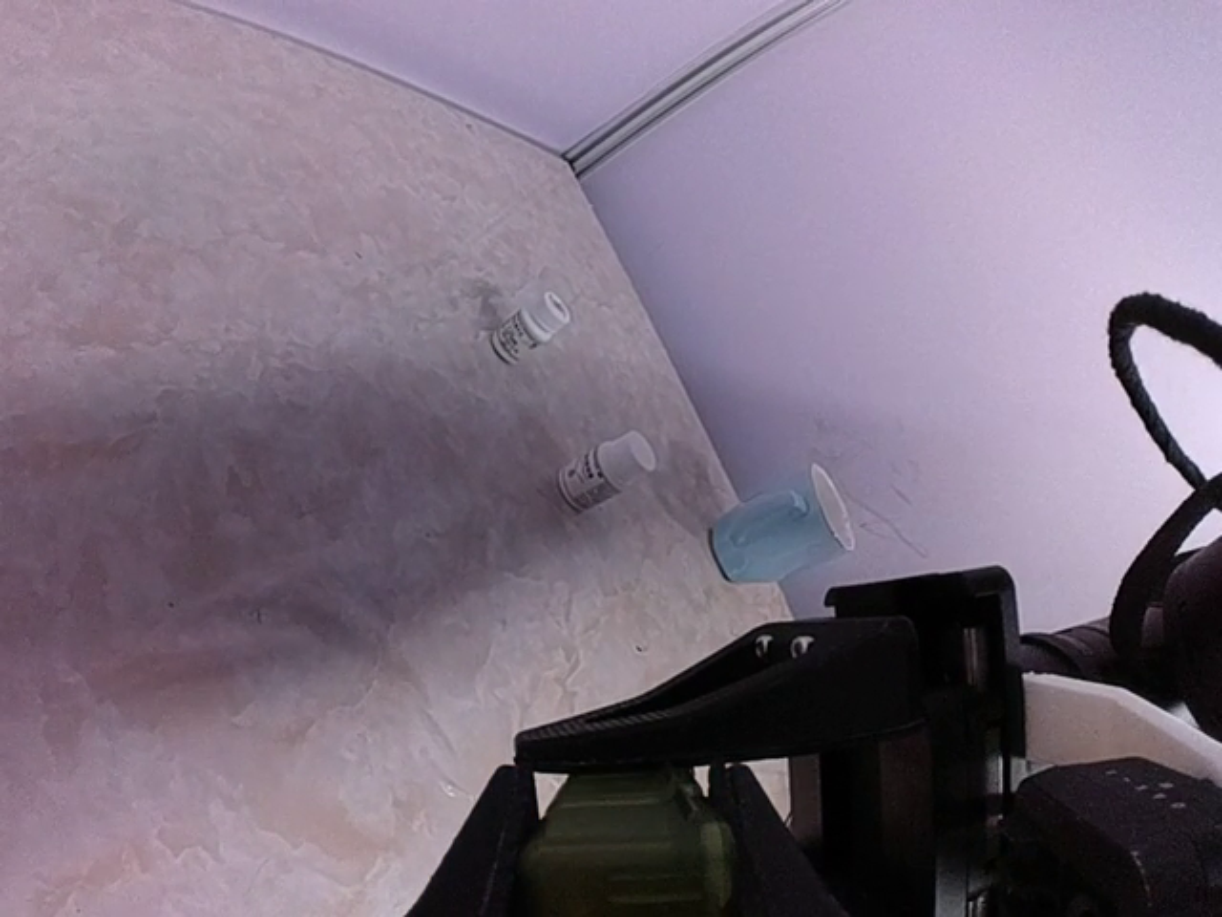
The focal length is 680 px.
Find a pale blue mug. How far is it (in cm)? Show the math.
Location: (781, 533)
Endpoints: (761, 494), (798, 568)
Size in pixels = √((798 − 761)² + (568 − 494)²) = 83 px
True size ≈ 7.1 cm
Distance from the camera = focal length × true size ÷ size in pixels = 680 × 7.1 ÷ 83 = 58.2 cm
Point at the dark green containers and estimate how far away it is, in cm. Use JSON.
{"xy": [621, 866], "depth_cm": 6.5}
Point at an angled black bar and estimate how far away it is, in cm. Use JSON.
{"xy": [726, 698], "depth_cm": 11.6}
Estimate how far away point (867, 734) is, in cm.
12.0
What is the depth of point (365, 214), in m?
0.40
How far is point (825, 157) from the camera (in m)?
0.69
